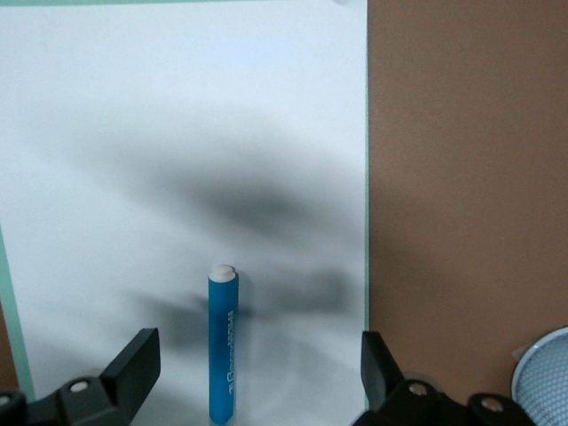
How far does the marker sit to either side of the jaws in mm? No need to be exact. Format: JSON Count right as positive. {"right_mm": -26}
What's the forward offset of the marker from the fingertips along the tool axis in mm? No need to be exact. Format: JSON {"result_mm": 35}
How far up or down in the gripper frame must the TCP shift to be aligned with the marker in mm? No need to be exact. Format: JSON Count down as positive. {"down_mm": 19}
